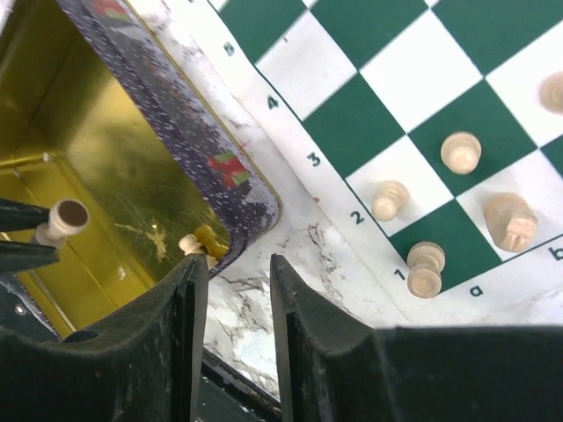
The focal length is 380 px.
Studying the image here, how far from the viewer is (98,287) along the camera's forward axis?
0.268m

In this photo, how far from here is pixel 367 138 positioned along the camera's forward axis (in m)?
0.188

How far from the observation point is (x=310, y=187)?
0.671 feet

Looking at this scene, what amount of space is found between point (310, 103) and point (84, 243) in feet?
0.631

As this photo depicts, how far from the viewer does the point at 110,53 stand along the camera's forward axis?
0.171 meters

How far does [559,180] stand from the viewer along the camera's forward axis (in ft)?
0.544

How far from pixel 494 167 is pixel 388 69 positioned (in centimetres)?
6.3

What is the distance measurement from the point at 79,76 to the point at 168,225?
0.110m

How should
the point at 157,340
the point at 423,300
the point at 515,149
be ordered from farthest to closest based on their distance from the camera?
the point at 423,300
the point at 515,149
the point at 157,340

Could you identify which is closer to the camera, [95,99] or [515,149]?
[515,149]

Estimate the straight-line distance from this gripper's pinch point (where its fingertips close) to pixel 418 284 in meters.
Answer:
0.080

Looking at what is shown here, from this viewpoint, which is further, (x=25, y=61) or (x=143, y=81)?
(x=25, y=61)

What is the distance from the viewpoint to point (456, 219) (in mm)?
184

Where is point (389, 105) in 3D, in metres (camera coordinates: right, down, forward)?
(0.049, -0.049, 0.181)

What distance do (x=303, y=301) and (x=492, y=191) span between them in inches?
4.87

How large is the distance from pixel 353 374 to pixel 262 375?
23.6cm

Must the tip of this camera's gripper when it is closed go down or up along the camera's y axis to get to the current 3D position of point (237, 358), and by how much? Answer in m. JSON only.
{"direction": "down", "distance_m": 0.083}

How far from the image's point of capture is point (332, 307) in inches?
3.63

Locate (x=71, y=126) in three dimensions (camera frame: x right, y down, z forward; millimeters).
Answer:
(-146, -59, 254)

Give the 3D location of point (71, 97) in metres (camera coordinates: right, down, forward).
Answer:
(-0.139, -0.075, 0.241)

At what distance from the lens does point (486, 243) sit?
0.183m

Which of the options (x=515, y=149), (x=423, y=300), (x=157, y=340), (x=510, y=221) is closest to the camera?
(x=157, y=340)

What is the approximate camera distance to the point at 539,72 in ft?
0.518

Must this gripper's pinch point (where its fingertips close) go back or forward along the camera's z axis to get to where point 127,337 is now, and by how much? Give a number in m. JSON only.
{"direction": "back", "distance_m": 0.081}

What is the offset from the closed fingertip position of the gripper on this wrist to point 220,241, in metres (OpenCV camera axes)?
(-0.021, -0.001, 0.087)

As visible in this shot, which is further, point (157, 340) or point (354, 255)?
point (354, 255)

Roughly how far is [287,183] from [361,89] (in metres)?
0.062
